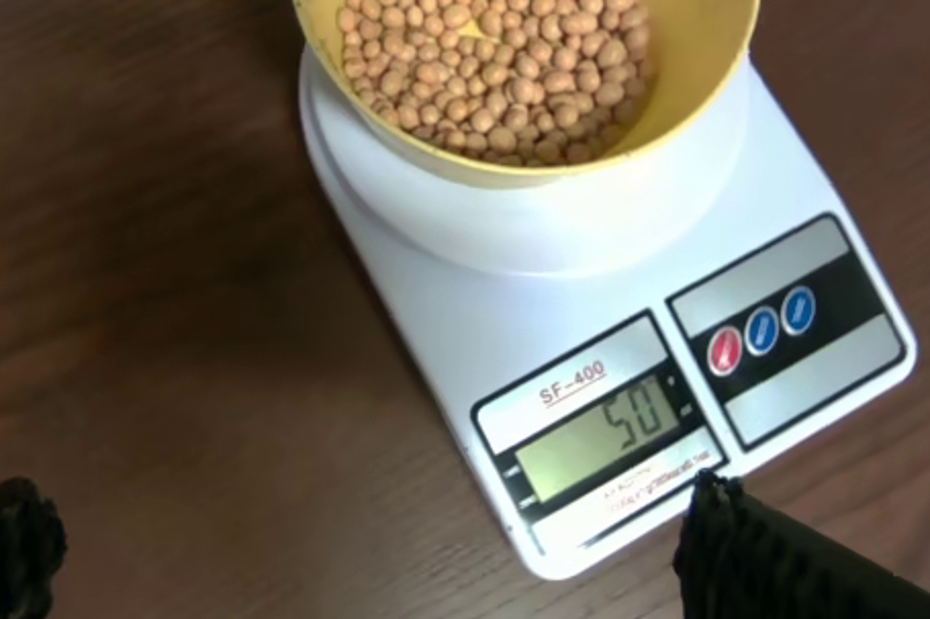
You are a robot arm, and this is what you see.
Operator: In the approach direction, what's the distance between the fingertips and the scale at (422, 311)? Reply in plain English.
Robot: The approach depth from the fingertips to the scale at (422, 311) is about 11.6 cm.
Operator: What's the remaining forward stroke to the bowl at (722, 82)? Reply in plain English.
Robot: The approach-axis offset between the TCP and the bowl at (722, 82) is 9.5 cm.
Operator: How far is the scale at (422, 311) laterally from where the fingertips are? Reply in plain English.
Robot: Laterally, the scale at (422, 311) lies away from the gripper tips by 1.6 cm right.
